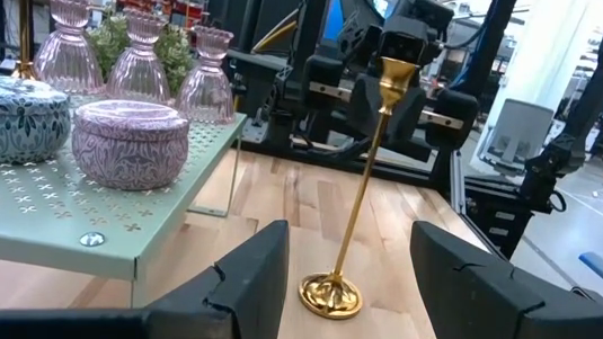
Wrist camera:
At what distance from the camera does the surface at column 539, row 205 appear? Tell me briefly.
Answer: The estimated depth of the surface at column 539, row 205 from the camera is 0.787 meters.
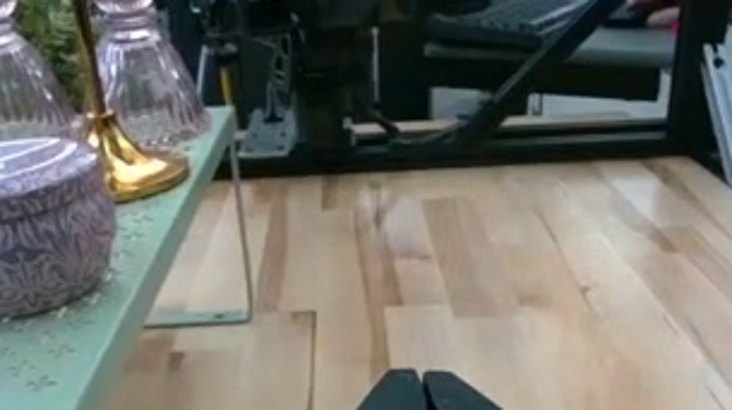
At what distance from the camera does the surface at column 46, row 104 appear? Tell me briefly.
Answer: The estimated depth of the surface at column 46, row 104 from the camera is 0.421 meters.
